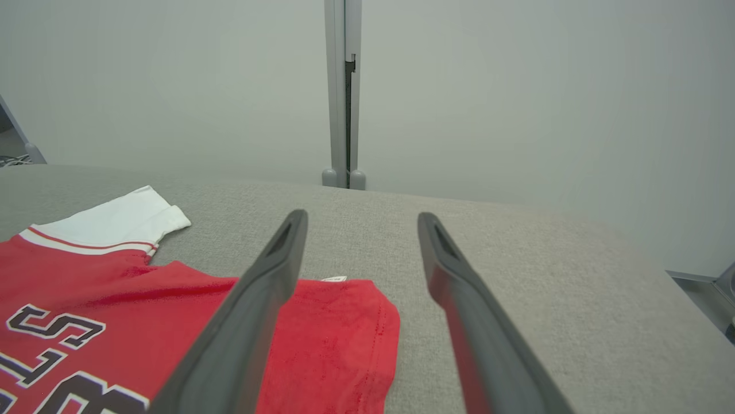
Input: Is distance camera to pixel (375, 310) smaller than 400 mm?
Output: Yes
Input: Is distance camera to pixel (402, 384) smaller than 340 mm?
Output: Yes
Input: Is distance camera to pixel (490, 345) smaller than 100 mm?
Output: Yes
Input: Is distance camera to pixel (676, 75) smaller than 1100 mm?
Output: Yes
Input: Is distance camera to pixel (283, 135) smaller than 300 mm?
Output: No
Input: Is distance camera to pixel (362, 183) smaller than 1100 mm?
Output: Yes
